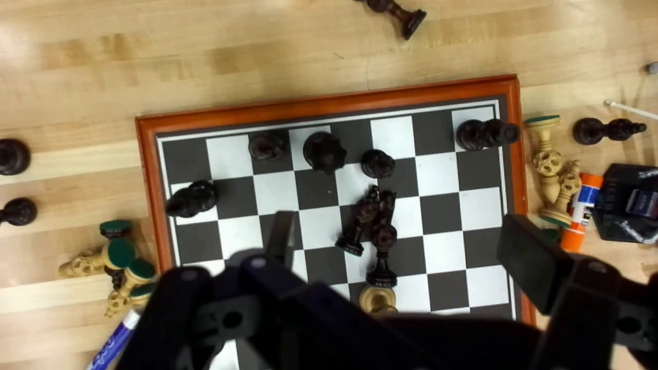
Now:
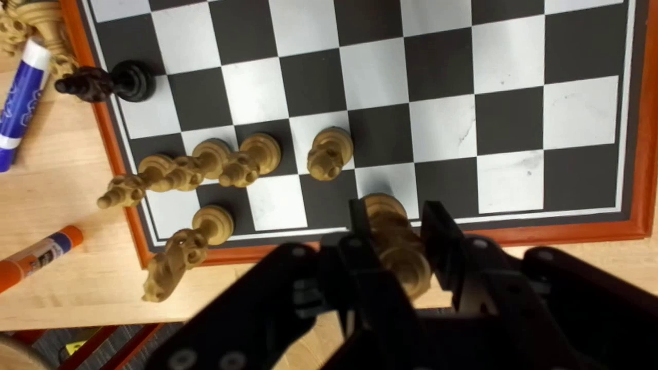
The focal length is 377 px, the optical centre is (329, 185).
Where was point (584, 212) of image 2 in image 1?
out of view
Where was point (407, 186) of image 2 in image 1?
out of view
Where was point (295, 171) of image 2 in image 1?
out of view
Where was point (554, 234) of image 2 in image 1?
out of view
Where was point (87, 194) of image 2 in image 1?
out of view
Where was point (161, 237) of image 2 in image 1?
out of view
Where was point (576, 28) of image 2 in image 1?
[488, 314]
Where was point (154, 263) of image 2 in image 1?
out of view
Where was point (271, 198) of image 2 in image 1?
out of view
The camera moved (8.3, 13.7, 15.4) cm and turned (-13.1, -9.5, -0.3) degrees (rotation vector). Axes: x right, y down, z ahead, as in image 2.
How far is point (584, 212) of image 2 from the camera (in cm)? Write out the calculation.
Match in image 1: out of view, so can't triangulate
Estimated depth ≈ 25.0 cm
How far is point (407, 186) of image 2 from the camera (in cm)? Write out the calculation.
Match in image 1: out of view, so can't triangulate
Estimated depth ≈ 26.1 cm
